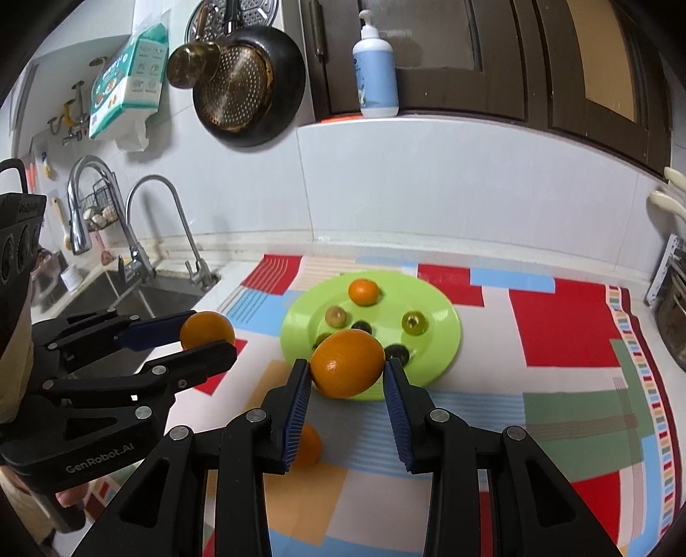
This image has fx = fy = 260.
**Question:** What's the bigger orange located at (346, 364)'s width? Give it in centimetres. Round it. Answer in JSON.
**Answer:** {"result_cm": 3}

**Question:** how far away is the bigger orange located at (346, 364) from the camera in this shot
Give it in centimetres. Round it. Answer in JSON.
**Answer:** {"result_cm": 10}

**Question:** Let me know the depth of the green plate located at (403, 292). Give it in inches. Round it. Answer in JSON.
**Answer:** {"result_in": 14}

